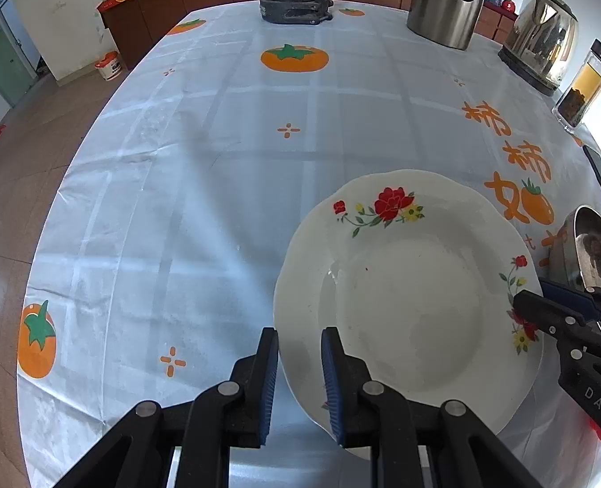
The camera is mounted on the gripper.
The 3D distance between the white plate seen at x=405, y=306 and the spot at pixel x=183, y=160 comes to 223mm.
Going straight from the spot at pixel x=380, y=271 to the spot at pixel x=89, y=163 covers 334mm.
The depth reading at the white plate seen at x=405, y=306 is 150mm.
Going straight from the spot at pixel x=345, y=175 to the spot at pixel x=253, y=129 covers 101mm.
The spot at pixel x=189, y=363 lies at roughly 160mm from the camera.
